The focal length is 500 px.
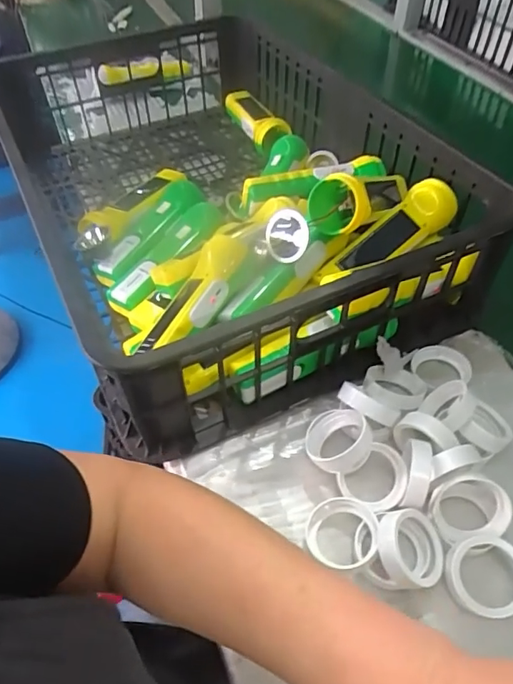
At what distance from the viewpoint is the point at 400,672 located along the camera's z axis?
0.677 feet

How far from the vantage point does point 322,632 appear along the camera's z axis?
222 millimetres

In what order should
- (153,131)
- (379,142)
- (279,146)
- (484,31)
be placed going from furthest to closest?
(484,31) > (153,131) > (279,146) > (379,142)

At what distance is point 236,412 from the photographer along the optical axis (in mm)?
451

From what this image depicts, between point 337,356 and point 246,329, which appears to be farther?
point 337,356

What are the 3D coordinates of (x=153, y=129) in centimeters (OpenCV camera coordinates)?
(-16.0, -32.7, 78.9)

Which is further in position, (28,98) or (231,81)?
(231,81)

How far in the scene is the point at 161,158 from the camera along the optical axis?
0.771m

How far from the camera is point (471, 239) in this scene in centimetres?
42.2

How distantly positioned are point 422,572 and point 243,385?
0.196 metres

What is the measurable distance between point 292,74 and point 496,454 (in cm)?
57.4

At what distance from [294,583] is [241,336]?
17.3 cm

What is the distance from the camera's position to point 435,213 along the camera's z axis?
508 mm

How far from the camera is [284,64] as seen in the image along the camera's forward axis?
71.4cm

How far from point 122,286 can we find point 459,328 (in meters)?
0.350

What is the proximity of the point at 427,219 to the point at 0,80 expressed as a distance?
2.000ft

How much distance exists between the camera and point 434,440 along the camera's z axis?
14.79 inches

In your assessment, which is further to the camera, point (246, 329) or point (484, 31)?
point (484, 31)

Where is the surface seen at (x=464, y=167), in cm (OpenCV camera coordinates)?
(20.0, -16.7, 49.5)

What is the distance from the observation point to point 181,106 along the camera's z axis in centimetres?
85.1

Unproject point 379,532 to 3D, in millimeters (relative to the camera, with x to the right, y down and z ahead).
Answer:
(88, 138, 353)

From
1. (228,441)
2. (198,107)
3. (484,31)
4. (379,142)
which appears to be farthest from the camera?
(484,31)

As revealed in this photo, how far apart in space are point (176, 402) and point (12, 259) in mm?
1584
